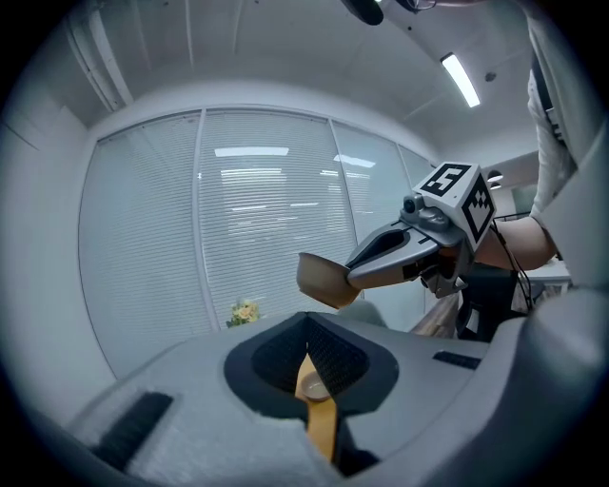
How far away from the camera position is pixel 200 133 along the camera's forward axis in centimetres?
71.8

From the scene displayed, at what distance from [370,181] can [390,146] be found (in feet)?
2.548

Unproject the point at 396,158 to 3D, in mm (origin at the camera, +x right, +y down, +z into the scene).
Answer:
(1115, -1024, 1394)

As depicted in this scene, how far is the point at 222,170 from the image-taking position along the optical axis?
2.557 ft

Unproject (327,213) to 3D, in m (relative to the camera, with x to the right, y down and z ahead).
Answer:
(0.178, -0.217, 1.008)

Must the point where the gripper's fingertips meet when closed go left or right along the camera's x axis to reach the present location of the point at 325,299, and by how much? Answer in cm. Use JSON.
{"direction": "right", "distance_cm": 2.0}

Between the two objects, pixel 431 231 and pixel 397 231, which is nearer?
pixel 431 231

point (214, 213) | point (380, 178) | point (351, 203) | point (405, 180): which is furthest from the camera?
point (405, 180)

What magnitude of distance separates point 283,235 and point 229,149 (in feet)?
2.252

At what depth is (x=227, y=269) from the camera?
0.768 metres

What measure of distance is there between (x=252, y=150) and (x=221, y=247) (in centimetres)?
67.6

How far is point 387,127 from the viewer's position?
1402mm

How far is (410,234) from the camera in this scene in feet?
0.487

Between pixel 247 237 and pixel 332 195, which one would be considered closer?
pixel 247 237

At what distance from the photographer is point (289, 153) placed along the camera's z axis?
0.939 metres

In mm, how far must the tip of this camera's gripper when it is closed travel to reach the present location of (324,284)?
61

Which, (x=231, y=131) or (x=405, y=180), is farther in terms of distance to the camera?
(x=405, y=180)

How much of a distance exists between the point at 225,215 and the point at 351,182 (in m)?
0.975

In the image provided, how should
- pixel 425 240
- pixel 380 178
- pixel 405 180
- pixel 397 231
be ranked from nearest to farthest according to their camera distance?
pixel 425 240
pixel 397 231
pixel 380 178
pixel 405 180

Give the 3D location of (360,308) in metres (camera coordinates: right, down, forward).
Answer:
(0.390, 0.444, 0.895)

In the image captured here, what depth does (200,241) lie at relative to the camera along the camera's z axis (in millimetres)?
719

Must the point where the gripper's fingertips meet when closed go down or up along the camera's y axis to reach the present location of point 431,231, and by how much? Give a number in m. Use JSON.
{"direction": "up", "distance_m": 0.067}

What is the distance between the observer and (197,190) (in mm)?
722

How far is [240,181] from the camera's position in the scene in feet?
2.681

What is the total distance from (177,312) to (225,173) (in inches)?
35.02

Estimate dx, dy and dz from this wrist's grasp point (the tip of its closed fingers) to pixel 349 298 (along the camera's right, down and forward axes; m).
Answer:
(0.050, 0.015, 0.059)

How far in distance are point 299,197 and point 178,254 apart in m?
0.824
